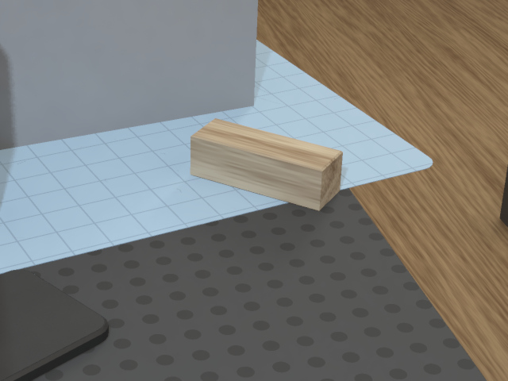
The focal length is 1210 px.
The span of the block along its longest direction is 93 millimetres.
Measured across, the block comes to 38 millimetres.
